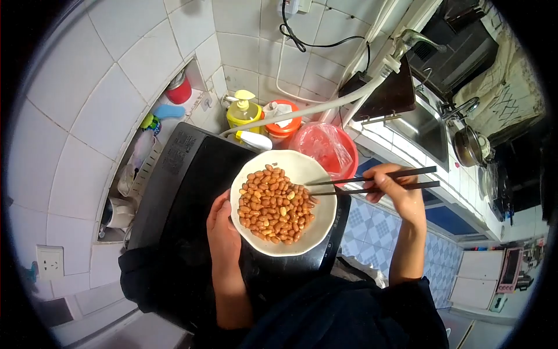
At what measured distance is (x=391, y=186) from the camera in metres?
0.222

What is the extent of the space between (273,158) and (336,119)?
1.247 feet

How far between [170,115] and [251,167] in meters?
0.406

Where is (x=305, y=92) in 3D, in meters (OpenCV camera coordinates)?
(0.080, -0.295, 0.554)

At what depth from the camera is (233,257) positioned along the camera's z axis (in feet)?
0.922

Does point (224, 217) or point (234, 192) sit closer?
point (224, 217)

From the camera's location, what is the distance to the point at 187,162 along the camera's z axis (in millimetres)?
384

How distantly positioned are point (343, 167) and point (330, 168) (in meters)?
0.120

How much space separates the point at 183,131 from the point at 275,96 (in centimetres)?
38.5

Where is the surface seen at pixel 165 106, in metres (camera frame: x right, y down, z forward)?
(-0.399, -0.250, 0.478)

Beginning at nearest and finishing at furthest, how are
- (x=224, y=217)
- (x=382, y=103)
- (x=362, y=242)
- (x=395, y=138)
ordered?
(x=224, y=217) < (x=382, y=103) < (x=395, y=138) < (x=362, y=242)

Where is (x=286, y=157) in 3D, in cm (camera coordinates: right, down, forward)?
(0.7, -4.2, 34.0)

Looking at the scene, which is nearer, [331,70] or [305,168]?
[305,168]

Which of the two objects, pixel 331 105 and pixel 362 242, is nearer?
pixel 331 105

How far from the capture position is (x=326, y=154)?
636 mm

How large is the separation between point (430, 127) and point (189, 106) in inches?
48.62

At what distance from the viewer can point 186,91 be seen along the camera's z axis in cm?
49.8

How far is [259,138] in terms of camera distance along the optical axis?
17.98 inches

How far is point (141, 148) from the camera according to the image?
39.0 centimetres

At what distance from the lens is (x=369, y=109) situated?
1.755 feet

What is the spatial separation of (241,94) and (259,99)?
0.248 meters

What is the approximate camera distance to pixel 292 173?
1.199 feet

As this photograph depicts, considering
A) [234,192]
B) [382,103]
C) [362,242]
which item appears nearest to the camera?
[234,192]
